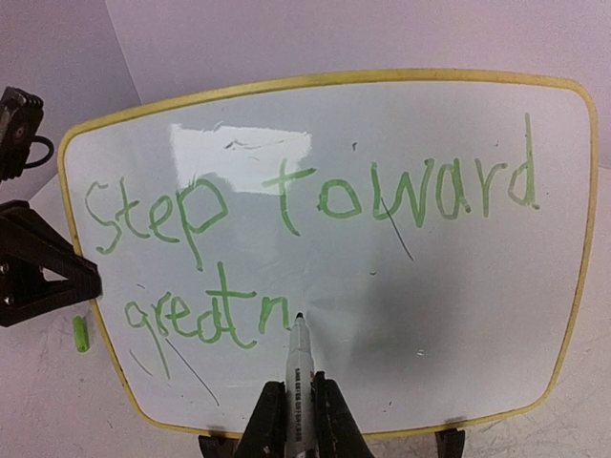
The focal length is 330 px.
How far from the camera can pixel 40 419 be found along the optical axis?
0.22m

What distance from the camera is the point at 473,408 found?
0.552ft

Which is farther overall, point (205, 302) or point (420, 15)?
point (420, 15)

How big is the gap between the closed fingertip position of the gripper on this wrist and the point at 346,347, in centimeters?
7.4

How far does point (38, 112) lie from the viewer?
5.85 inches

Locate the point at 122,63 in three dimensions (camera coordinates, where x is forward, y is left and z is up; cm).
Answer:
(68.4, 44.5, 42.5)

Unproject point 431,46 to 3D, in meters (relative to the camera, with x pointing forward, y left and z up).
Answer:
(0.406, -0.198, 0.272)

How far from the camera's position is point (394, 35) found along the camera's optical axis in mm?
419

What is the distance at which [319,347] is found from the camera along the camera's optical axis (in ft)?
0.54

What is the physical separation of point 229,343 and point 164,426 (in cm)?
10.6

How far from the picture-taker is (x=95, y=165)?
0.15 m

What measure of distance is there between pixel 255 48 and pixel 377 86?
0.49m

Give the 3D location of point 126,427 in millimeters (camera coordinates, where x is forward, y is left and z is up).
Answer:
(220, 146, -169)

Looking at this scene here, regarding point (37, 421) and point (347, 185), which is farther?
point (37, 421)

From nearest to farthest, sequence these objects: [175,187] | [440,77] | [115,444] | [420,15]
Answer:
[440,77] < [175,187] < [115,444] < [420,15]

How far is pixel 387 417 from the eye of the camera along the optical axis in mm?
175

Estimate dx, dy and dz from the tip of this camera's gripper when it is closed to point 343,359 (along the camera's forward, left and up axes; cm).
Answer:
(7.2, -2.2, -1.8)

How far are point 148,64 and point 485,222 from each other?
2.542ft

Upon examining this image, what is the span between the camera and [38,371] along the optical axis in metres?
0.26

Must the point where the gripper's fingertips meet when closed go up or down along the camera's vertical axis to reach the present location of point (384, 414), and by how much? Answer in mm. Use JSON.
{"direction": "down", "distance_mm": 61}

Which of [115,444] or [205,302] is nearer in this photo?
[205,302]

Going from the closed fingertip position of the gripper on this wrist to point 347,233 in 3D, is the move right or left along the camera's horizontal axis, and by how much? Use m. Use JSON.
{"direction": "right", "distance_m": 0.020}

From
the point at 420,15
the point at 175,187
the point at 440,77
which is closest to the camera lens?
the point at 440,77

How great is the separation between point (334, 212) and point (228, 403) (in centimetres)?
13.6

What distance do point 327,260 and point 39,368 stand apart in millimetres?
348

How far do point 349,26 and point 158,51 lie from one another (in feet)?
1.42

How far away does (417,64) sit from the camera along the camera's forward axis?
436 mm
